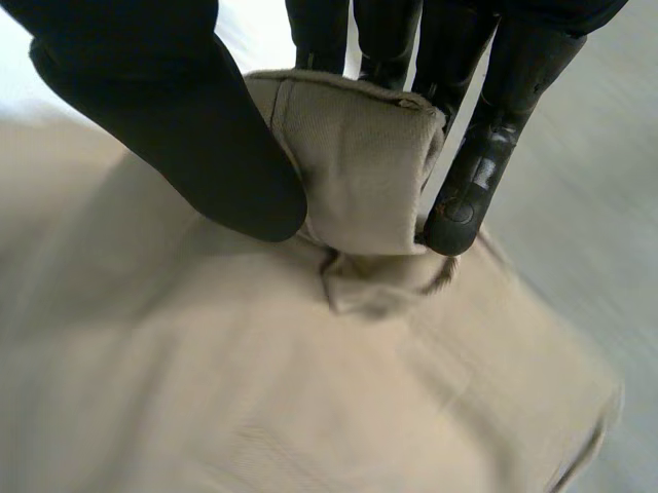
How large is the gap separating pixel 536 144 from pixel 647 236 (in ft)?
0.639

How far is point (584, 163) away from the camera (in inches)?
22.75

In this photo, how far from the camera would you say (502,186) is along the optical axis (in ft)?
2.090

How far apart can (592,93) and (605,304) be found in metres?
0.300

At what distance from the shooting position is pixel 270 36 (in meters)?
0.575

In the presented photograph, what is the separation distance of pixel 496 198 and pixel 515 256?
95 millimetres

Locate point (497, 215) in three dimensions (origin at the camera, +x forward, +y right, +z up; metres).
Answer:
(0.639, 0.272, 0.044)

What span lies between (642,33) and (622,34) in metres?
0.021

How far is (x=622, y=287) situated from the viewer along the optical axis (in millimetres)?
553

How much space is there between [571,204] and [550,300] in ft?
0.472

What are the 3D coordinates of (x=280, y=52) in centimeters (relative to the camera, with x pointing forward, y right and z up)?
(57.5, -6.4, 27.2)

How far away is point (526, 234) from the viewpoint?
61.7 centimetres

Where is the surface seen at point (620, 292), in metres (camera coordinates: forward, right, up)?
(0.555, 0.408, -0.068)

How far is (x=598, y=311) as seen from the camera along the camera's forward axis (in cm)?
56.7

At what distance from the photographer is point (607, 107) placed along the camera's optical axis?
22.23 inches

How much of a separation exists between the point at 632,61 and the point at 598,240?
0.250 meters

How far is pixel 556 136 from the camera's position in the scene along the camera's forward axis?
59.7 cm

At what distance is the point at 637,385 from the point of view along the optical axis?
1.784 feet
